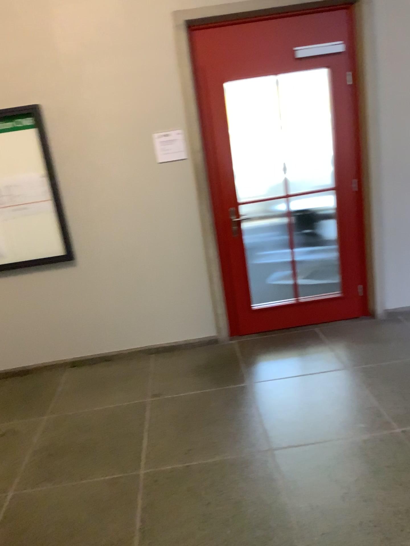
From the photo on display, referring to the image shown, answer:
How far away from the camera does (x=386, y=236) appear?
356 centimetres

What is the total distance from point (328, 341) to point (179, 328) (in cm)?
118

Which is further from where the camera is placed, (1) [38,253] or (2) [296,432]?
(1) [38,253]

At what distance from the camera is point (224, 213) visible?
11.5ft

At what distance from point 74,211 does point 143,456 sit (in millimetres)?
1842

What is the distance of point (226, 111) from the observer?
3320 mm

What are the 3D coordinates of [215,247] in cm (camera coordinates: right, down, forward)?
(9, -15, 356)

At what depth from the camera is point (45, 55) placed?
3.12 metres

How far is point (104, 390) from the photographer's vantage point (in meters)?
3.21

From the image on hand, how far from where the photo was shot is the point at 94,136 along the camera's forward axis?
3.27 meters

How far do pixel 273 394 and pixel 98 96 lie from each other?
2.36 meters

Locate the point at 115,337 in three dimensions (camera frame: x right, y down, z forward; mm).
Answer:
(-714, 564, 3643)

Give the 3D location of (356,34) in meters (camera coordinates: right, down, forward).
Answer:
(1.10, -1.68, 3.26)

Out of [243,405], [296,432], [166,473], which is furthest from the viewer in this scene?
[243,405]

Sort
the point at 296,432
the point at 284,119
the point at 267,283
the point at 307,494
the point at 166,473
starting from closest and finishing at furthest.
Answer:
the point at 307,494
the point at 166,473
the point at 296,432
the point at 284,119
the point at 267,283

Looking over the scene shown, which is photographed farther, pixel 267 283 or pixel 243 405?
pixel 267 283

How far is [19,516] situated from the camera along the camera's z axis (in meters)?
2.15

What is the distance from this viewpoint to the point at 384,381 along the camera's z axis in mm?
2814

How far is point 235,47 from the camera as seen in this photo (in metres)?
3.23

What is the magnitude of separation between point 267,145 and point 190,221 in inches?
32.2

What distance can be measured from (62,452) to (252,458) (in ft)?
3.58

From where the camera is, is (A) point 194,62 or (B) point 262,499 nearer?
(B) point 262,499

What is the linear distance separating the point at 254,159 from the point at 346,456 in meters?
2.14
